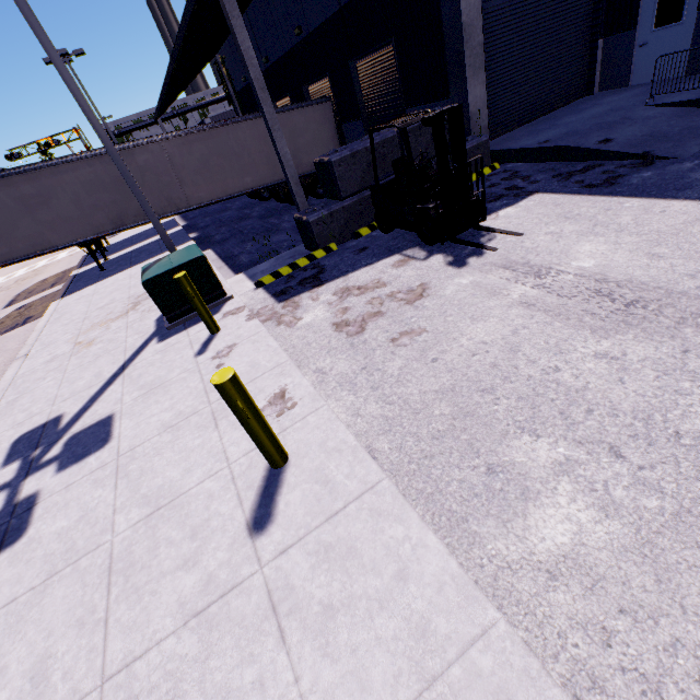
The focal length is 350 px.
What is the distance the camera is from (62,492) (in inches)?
166

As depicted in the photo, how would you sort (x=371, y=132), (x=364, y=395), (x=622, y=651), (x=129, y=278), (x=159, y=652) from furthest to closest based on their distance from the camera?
1. (x=129, y=278)
2. (x=371, y=132)
3. (x=364, y=395)
4. (x=159, y=652)
5. (x=622, y=651)

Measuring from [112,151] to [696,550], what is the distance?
32.7ft

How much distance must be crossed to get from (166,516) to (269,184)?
15.7 m

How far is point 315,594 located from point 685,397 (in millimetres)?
3460

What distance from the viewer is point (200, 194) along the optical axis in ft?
49.0

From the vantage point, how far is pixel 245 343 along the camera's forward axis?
19.1 feet

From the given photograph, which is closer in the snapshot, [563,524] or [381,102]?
[563,524]

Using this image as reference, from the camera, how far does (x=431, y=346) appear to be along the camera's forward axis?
181 inches

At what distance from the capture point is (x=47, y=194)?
12672 millimetres

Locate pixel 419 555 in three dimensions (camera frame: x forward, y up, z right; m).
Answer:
(2.53, -1.48, 0.50)

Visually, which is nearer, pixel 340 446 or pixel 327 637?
pixel 327 637

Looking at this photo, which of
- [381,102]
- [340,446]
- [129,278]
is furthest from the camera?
[381,102]

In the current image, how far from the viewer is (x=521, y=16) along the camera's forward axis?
10133 millimetres

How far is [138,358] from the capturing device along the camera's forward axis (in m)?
6.63

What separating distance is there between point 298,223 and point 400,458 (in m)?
7.28

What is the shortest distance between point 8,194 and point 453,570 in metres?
17.4

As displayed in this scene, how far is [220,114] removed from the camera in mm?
58875

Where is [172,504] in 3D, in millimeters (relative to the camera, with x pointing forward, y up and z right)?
(3566, -1577, -1811)

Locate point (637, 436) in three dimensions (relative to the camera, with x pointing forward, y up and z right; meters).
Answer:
(2.88, -0.72, 2.36)

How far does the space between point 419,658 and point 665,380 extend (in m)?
3.14

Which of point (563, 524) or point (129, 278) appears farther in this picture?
point (129, 278)

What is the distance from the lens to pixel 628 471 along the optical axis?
2.69 m
